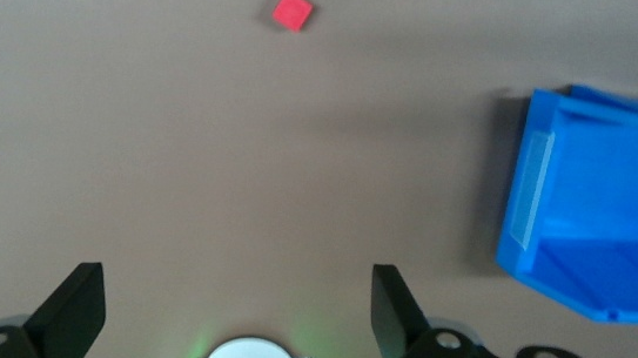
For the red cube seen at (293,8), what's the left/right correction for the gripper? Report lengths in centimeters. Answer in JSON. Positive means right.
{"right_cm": 4.0}

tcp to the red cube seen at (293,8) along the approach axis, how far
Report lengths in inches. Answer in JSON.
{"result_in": 15.0}

